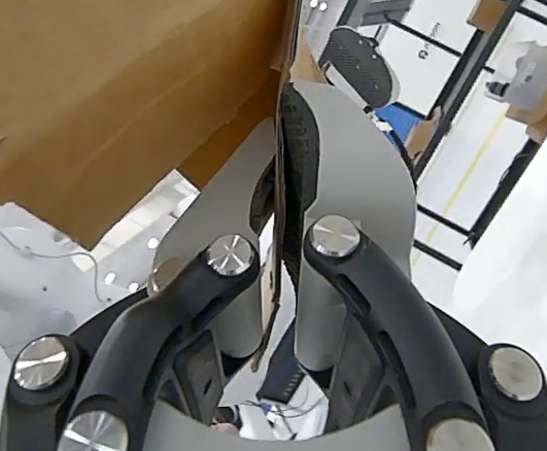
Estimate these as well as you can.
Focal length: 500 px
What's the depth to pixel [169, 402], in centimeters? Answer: Approximately 8.2 centimeters.
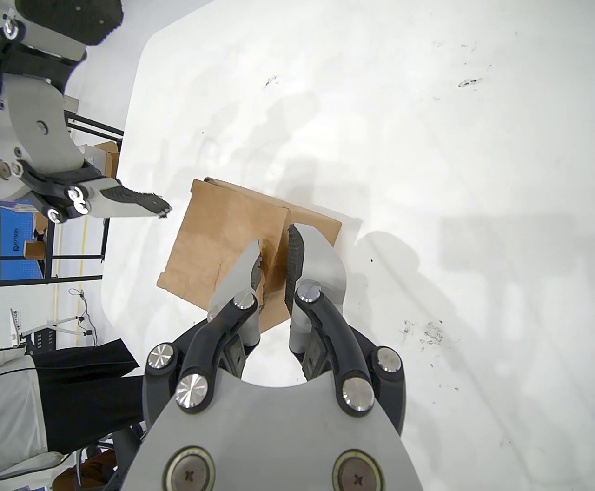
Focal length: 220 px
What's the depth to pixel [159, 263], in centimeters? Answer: Approximately 34.6 centimeters.
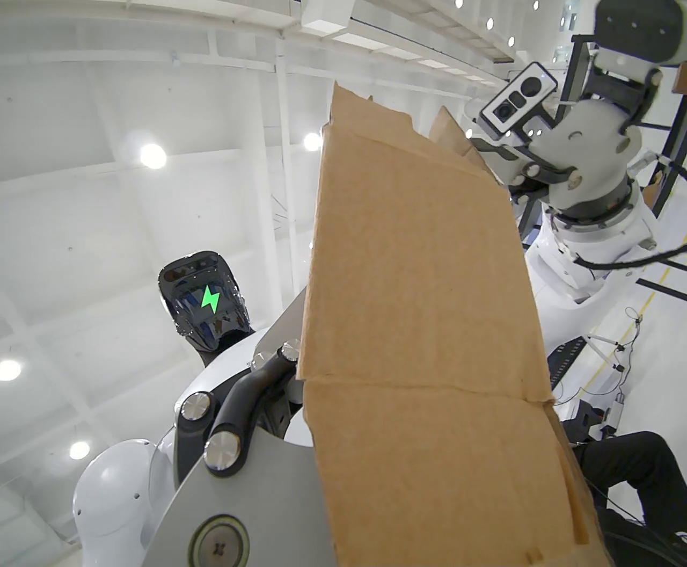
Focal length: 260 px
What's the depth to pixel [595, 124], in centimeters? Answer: Approximately 15.7 centimeters.
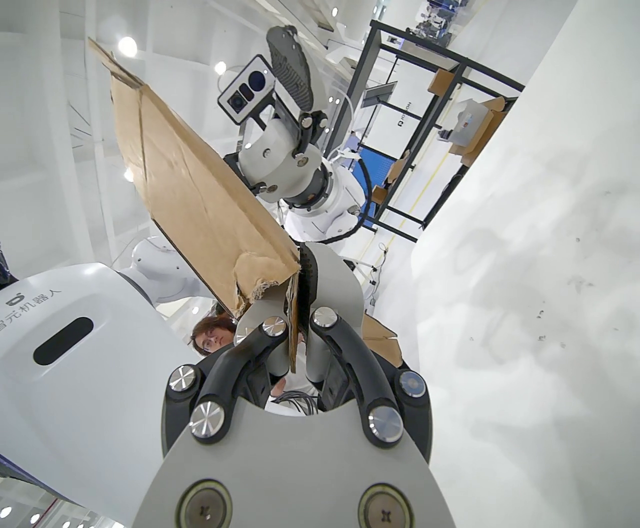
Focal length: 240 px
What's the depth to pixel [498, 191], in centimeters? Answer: Approximately 31.1 centimeters.
